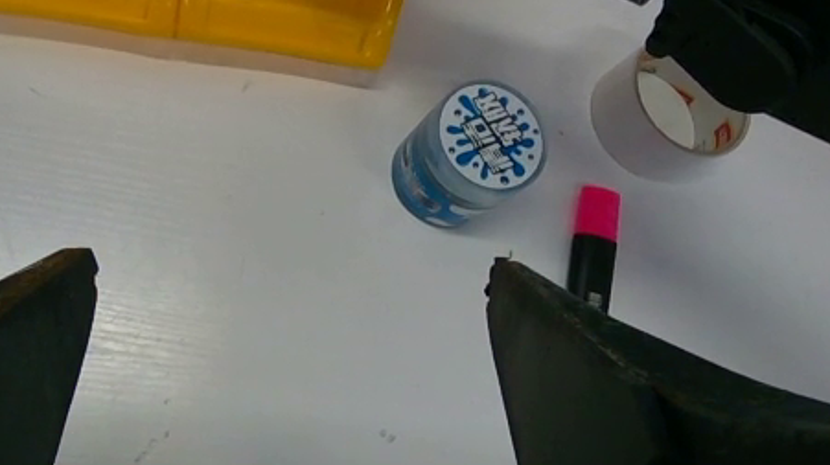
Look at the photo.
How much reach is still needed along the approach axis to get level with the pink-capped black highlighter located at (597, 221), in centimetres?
18.2 centimetres
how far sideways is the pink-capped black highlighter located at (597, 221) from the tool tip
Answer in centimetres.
17.4 centimetres to the right
